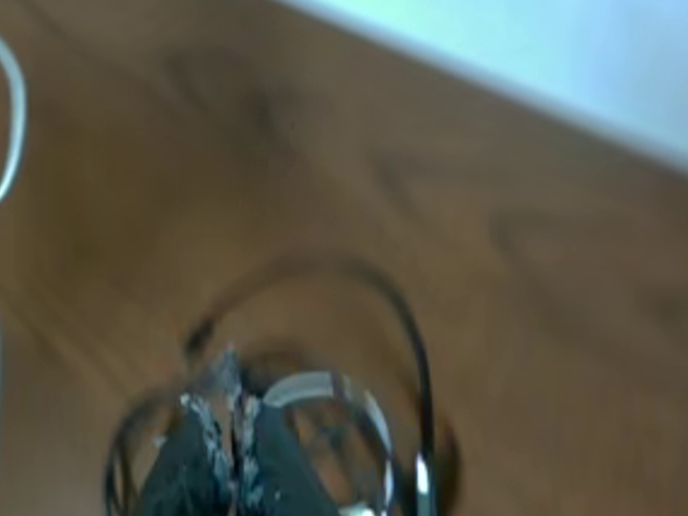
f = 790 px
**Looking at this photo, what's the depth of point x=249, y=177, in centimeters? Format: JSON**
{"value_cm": 57.9}

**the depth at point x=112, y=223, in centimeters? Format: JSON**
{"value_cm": 56.8}

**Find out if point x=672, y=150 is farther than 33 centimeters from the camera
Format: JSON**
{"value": true}

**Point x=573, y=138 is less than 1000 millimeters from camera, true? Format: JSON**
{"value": true}

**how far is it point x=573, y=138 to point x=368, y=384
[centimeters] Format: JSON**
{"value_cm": 23.1}

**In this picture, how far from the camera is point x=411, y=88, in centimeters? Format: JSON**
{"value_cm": 60.6}

